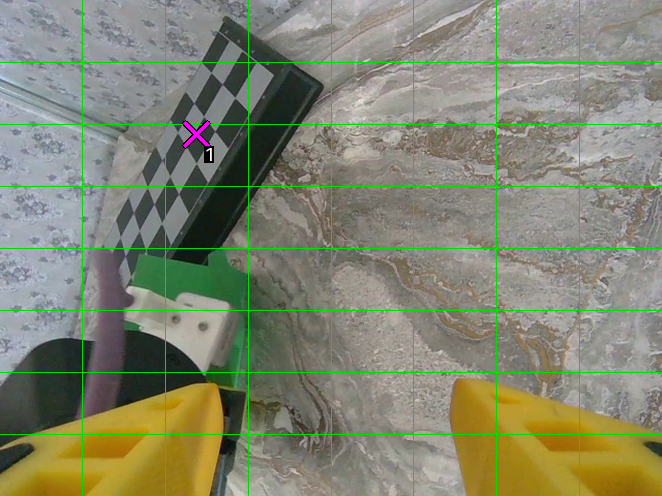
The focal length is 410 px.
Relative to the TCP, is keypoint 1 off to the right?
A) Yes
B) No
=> B
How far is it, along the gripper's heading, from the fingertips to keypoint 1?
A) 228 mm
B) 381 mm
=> B
